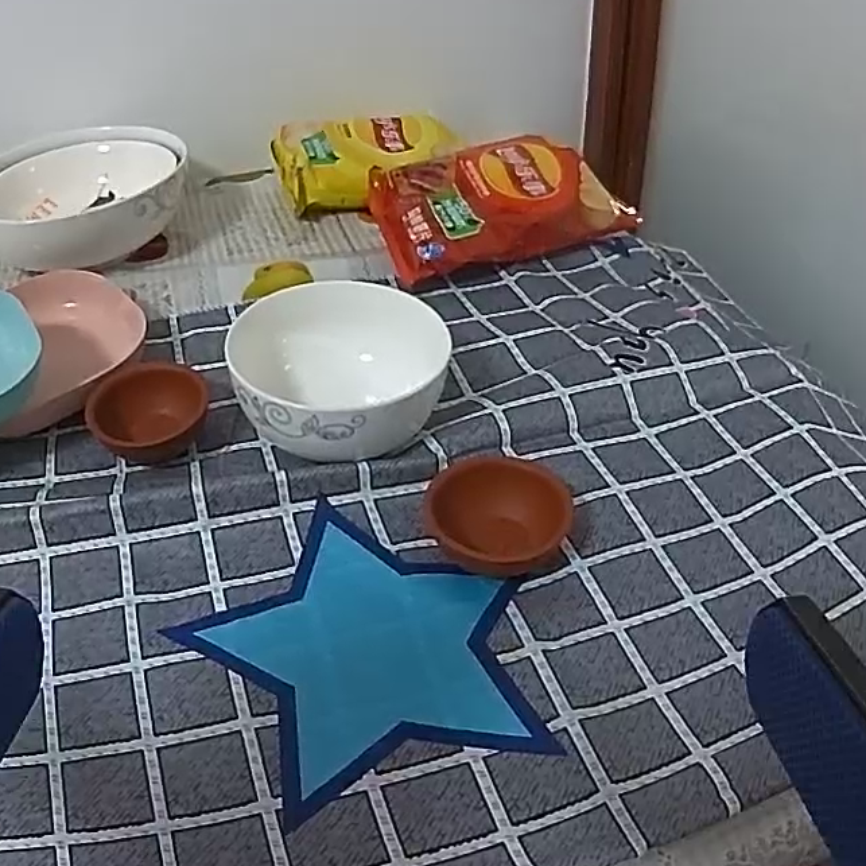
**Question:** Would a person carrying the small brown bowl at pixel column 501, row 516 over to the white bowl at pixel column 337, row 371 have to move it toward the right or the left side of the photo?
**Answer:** left

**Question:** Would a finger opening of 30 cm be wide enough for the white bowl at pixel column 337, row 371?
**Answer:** Yes

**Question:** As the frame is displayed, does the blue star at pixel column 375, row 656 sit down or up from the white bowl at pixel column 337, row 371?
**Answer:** down

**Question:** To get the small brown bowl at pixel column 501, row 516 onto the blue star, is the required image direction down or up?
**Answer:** down

